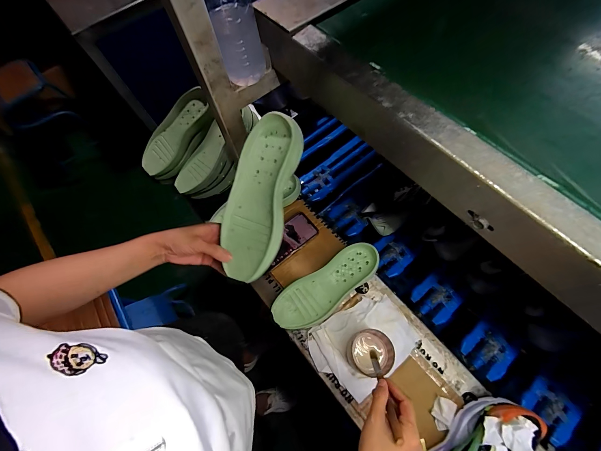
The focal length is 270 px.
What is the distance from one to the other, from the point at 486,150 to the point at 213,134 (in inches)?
22.27

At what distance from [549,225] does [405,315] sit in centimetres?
38.6

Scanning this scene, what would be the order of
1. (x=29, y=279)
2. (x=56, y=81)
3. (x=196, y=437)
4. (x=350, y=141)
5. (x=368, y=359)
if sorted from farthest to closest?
(x=56, y=81) > (x=350, y=141) > (x=368, y=359) > (x=29, y=279) > (x=196, y=437)

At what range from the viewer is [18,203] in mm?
1699

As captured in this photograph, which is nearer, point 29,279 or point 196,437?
point 196,437

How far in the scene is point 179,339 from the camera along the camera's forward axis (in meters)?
0.409

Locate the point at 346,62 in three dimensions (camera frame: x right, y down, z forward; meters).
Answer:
(0.059, -0.210, 0.347)

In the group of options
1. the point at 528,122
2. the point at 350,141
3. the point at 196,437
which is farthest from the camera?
the point at 350,141

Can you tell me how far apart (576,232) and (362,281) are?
1.214 ft

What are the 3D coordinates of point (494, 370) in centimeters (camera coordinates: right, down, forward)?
(40.7, 30.6, 56.3)

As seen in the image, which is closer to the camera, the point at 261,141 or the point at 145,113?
the point at 261,141

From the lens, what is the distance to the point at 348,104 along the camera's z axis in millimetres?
374

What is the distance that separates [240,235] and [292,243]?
235 millimetres

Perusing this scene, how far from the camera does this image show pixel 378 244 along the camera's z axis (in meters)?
0.676

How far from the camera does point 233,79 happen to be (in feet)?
1.444

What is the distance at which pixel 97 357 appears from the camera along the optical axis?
0.203 metres

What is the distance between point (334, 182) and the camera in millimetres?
768

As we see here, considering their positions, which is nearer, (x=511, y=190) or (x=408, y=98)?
(x=511, y=190)

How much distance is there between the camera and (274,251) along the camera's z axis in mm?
396

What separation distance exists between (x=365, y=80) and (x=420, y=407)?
57.8cm

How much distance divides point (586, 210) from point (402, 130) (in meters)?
0.190

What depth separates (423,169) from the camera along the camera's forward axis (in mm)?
331

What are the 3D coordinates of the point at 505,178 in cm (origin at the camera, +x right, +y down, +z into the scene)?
(20.6, -4.7, 27.0)
